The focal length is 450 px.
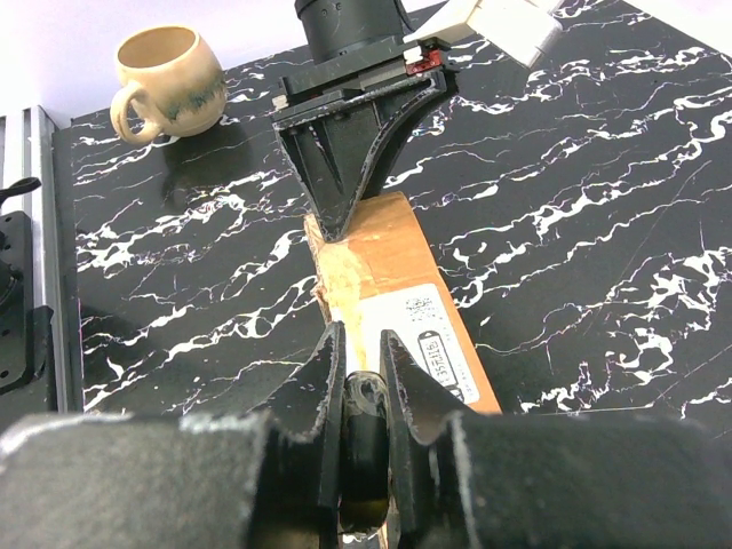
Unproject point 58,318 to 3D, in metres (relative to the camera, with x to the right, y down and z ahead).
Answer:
(-0.261, 0.033, 0.372)

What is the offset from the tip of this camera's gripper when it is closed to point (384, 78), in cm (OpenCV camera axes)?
(1.0, -13.2, 10.0)

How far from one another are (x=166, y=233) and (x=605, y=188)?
400mm

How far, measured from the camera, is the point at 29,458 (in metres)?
0.03

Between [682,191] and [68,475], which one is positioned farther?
[682,191]

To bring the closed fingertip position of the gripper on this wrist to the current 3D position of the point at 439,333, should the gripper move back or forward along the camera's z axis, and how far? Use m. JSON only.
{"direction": "forward", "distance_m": 0.097}

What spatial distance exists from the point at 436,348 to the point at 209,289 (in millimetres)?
215

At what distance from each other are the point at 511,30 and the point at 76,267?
39.9 cm

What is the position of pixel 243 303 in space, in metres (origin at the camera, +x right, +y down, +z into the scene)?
(-0.102, 0.020, 0.360)

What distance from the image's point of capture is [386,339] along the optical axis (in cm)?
13.0

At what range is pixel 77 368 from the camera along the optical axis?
341 mm

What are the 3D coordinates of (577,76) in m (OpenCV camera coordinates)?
(0.229, -0.226, 0.493)

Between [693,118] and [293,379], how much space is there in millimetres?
507

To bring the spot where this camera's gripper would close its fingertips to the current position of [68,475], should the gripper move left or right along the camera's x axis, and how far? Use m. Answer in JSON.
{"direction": "left", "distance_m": 0.020}

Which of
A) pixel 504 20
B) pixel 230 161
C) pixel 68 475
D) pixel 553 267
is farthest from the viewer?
pixel 230 161

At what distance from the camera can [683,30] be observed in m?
0.52

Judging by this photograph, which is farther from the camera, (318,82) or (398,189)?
(398,189)

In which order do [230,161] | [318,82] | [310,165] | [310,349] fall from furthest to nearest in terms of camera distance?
[230,161], [310,349], [310,165], [318,82]

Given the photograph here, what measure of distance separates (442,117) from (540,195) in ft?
0.47

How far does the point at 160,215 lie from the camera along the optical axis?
0.43m

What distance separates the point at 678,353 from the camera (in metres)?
0.30

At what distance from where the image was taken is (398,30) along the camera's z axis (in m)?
0.26

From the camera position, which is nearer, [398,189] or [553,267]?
[553,267]

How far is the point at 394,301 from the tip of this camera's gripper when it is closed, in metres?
0.11

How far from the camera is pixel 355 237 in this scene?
0.30 meters

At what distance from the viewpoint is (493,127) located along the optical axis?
0.46 m

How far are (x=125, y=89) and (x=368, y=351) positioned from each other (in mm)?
361
